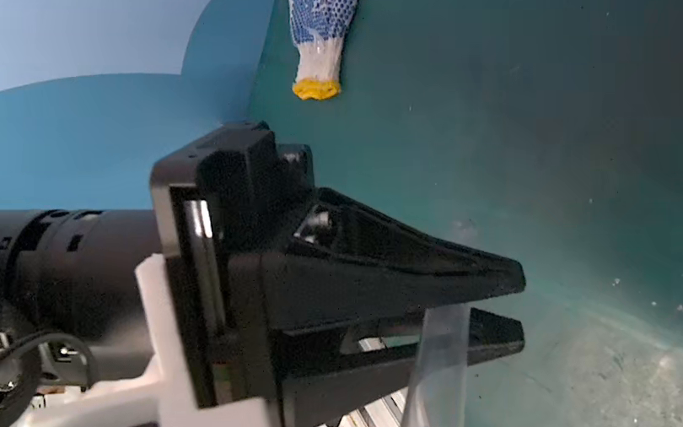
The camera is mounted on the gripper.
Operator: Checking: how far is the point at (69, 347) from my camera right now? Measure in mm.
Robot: about 183mm
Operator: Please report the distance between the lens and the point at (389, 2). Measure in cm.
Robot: about 45.6cm
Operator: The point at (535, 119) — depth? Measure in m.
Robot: about 0.315m
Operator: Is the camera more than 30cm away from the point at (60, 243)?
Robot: no
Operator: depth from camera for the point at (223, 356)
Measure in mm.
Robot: about 160mm
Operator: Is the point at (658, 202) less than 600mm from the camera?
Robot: yes
